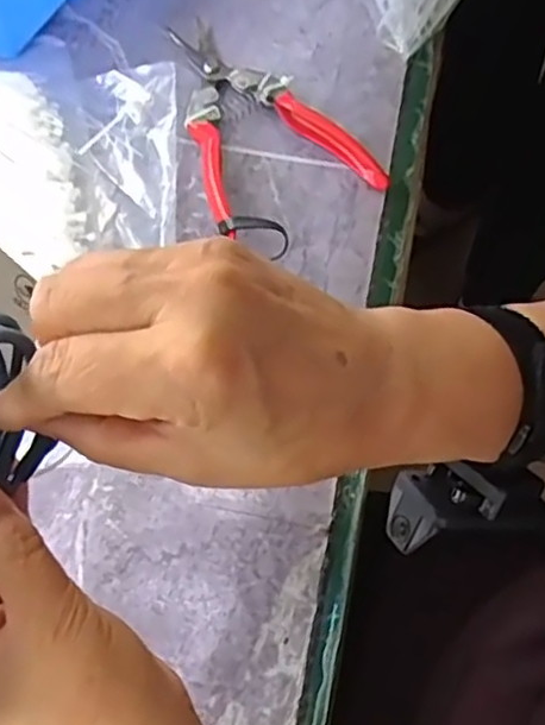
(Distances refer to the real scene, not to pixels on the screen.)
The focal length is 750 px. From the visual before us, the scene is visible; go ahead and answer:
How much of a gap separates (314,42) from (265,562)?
320 millimetres

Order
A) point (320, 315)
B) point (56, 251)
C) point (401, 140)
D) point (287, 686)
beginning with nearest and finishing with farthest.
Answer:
point (320, 315), point (287, 686), point (56, 251), point (401, 140)

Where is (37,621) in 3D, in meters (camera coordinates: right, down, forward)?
(-0.073, 0.080, 0.227)

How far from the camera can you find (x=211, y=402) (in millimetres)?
203

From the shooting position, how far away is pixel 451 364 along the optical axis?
0.26 metres

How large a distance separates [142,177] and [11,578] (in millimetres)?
269

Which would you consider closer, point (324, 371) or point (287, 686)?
point (324, 371)

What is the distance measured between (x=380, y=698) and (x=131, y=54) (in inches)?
15.57

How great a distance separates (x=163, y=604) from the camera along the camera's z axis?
343 mm

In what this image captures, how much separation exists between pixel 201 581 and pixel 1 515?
0.444 ft

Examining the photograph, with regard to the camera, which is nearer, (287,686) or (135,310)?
(135,310)

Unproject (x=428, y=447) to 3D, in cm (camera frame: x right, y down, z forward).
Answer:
(5.4, 3.0, 26.0)

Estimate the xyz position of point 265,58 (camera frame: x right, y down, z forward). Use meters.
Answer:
(-0.004, -0.181, 0.472)

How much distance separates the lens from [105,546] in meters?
0.35

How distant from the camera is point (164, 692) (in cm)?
23.4

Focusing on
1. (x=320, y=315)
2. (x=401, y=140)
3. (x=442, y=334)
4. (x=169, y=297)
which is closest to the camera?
(x=169, y=297)

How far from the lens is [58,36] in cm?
48.6

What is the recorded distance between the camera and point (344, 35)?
487 millimetres

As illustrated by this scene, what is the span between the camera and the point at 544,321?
0.30 metres

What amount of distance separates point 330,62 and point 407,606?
0.32 meters

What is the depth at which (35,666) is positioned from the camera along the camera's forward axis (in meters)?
0.22

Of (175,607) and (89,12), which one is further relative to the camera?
(89,12)

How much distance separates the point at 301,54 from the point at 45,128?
16.1 centimetres
